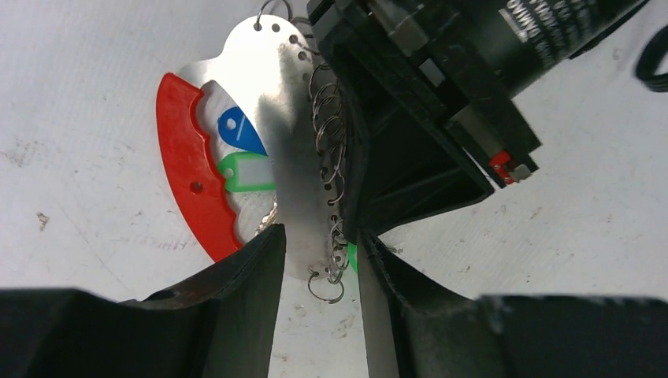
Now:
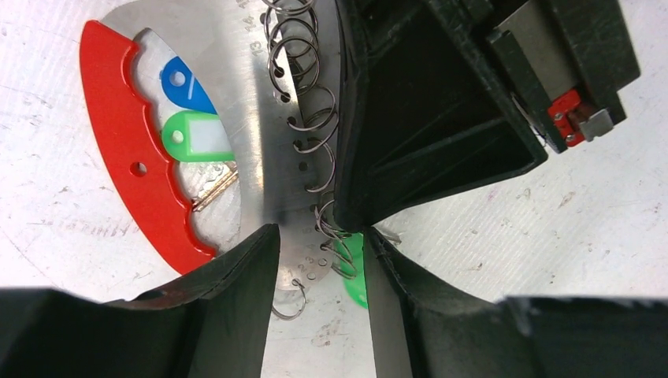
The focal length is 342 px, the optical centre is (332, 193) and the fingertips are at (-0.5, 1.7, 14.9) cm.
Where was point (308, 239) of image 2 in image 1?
[326, 242]
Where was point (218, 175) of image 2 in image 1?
[260, 198]
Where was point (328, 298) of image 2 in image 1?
[345, 296]
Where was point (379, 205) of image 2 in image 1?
[377, 224]
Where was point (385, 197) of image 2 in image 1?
[381, 218]
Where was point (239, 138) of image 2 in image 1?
[278, 165]
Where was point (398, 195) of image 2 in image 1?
[391, 217]
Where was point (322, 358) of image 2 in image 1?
[340, 348]
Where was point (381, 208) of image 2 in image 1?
[378, 226]
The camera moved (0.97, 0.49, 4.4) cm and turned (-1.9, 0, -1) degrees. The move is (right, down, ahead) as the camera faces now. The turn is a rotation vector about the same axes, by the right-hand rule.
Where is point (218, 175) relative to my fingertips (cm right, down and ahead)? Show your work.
In image 1: (260, 198)
Lens distortion: small
Corrected for the turn = (260, 198) rotated by (1.9, 0, 1) degrees = (260, 185)
Disparity in x = 260 - 218 = 42 px
Pixels from centre = 260 - 332 = -72 px
Depth = (focal length * move right - pixels from centre * move ahead) / disparity = (342 * 0.97 - (-72) * 4.4) / 42 = (331.74 - (-316.8)) / 42 = 648.54 / 42 = 15.4 cm
Right of the camera = (x - centre x) * depth / focal length = (218 - 332) * 15.4 / 342 = -5.1 cm
Down from the camera = (y - centre y) * depth / focal length = (175 - 193) * 15.4 / 342 = -0.8 cm
From the fingertips = (right, down, depth) - fingertips = (-5.1, -0.8, 15.4) - (-0.5, 1.7, 14.9) = (-4.6, -2.5, 0.5) cm
Would the fingertips close on that exact spot? no
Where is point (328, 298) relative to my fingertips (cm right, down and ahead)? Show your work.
In image 1: (345, 296)
Lens distortion: small
Corrected for the turn = (345, 296) rotated by (1.9, 0, 1) degrees = (343, 284)
Disparity in x = 343 - 328 = 15 px
Pixels from centre = 343 - 332 = 11 px
Depth = (focal length * move right - pixels from centre * move ahead) / disparity = (342 * 0.97 - 11 * 4.4) / 15 = (331.74 - 48.4) / 15 = 283.34 / 15 = 18.9 cm
Right of the camera = (x - centre x) * depth / focal length = (328 - 332) * 18.9 / 342 = -0.2 cm
Down from the camera = (y - centre y) * depth / focal length = (298 - 193) * 18.9 / 342 = 5.8 cm
From the fingertips = (right, down, depth) - fingertips = (-0.2, 5.8, 18.9) - (-0.5, 1.7, 14.9) = (0.3, 4.1, 4.0) cm
Would the fingertips close on that exact spot? no
